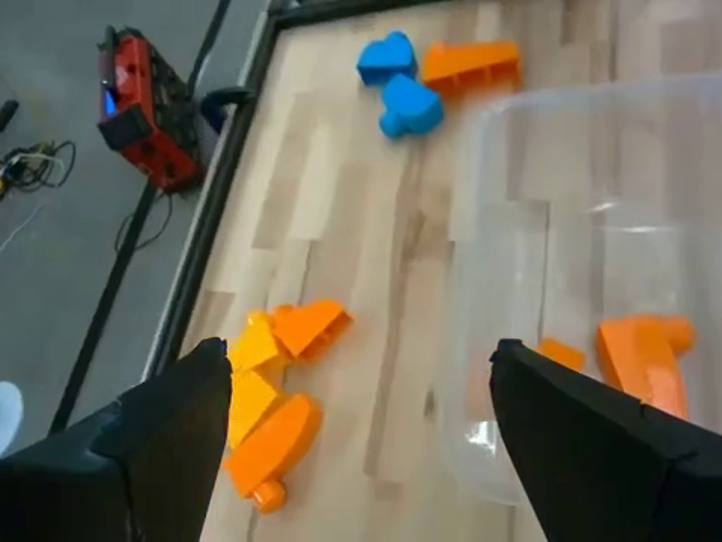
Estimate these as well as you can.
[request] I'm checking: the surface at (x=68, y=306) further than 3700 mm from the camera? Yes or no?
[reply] No.
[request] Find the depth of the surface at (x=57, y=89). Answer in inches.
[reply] Approx. 95.2 in.
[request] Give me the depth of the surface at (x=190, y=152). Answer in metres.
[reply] Approx. 1.715 m.
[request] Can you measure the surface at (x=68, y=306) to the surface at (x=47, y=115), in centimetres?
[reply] Approx. 119.6 cm.
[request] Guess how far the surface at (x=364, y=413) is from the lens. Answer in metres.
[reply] Approx. 0.434 m.
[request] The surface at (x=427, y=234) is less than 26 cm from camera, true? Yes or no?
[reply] No.
